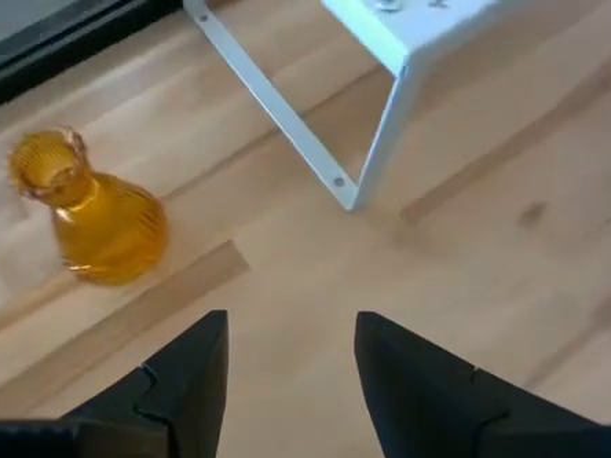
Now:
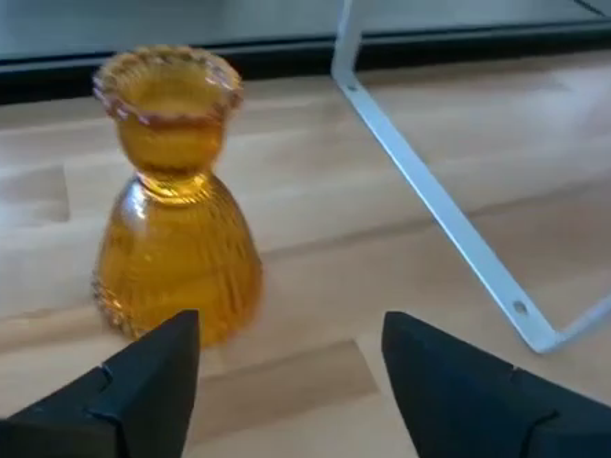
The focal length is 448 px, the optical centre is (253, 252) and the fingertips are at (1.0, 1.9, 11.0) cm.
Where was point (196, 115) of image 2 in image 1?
[70, 165]
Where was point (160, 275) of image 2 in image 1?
[97, 242]
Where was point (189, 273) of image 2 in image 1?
[115, 234]
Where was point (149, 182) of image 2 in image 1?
[66, 208]
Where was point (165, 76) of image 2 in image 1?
[41, 148]
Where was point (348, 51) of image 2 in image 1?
out of view
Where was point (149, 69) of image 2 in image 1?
[30, 148]
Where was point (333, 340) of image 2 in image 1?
[218, 243]
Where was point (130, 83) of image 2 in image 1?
[24, 168]
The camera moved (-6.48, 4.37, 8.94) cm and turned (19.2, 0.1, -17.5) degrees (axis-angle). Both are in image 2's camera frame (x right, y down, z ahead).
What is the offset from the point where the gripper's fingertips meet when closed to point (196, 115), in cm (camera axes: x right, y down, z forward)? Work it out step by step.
Same point in image 1: (70, 165)
Lens distortion: small
Without the rotation = (70, 165) rotated by (-19.2, -0.1, 17.5) degrees = (85, 264)
Disparity in y = 264 - 115 = 149 px
Pixels from centre = 264 - 252 = 12 px
Depth = (focal length * move down - pixels from centre * move ahead) / disparity = (448 * 4.37 - 12 * 8.94) / 149 = (1957.76 - 107.28) / 149 = 1850.48 / 149 = 12.4 cm
Right of the camera = (x - centre x) * depth / focal length = (196 - 253) * 12.4 / 448 = -1.6 cm
Down from the camera = (y - centre y) * depth / focal length = (115 - 252) * 12.4 / 448 = -3.8 cm
From the fingertips = (right, down, depth) - fingertips = (-1.6, -3.8, 12.4) - (1.0, 1.9, 11.0) = (-2.6, -5.7, 1.4) cm
Between the fingers? no
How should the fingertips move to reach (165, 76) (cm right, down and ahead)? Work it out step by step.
Same point in image 1: (41, 148)
Lens distortion: small
Without the rotation = (41, 148) rotated by (-19.2, -0.1, 17.5) degrees = (66, 241)
Disparity in y = 241 - 76 = 165 px
Pixels from centre = 241 - 252 = -11 px
Depth = (focal length * move down - pixels from centre * move ahead) / disparity = (448 * 4.37 - (-11) * 8.94) / 165 = (1957.76 - (-98.34)) / 165 = 2056.1 / 165 = 12.5 cm
Right of the camera = (x - centre x) * depth / focal length = (165 - 253) * 12.5 / 448 = -2.5 cm
Down from the camera = (y - centre y) * depth / focal length = (76 - 252) * 12.5 / 448 = -4.9 cm
From the fingertips = (right, down, depth) - fingertips = (-2.5, -4.9, 12.5) - (1.0, 1.9, 11.0) = (-3.5, -6.8, 1.5) cm
Between the fingers? no
